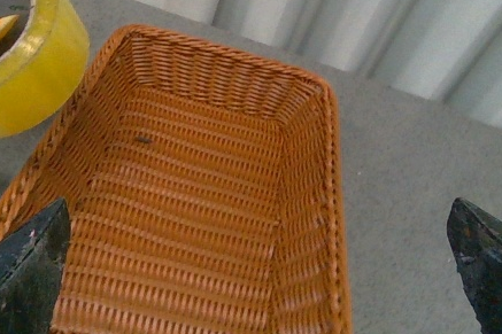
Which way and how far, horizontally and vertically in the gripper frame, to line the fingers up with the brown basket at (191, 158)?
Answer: Move 1.2 inches to the left and 7.6 inches down.
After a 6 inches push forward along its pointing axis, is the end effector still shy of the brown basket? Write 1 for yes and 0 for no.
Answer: 1
